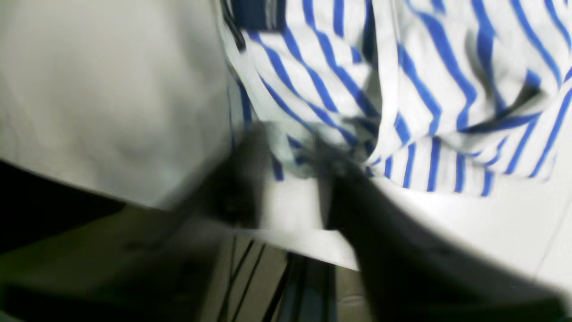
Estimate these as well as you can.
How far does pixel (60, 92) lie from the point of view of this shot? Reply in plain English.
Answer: Pixel (60, 92) appears at a camera distance of 21.1 centimeters.
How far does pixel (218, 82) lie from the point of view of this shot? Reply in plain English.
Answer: Pixel (218, 82) appears at a camera distance of 18.9 centimeters.
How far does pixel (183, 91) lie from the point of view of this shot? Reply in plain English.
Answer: Pixel (183, 91) appears at a camera distance of 19.8 centimeters.
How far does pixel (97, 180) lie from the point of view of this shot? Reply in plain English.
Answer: Pixel (97, 180) appears at a camera distance of 23.3 centimeters.
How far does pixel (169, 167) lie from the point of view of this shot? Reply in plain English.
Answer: Pixel (169, 167) appears at a camera distance of 21.9 centimeters.
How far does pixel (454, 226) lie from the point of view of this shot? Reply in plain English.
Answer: Pixel (454, 226) appears at a camera distance of 18.4 centimeters.
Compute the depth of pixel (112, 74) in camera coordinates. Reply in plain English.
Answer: The distance between the lens and pixel (112, 74) is 20.2 centimeters.
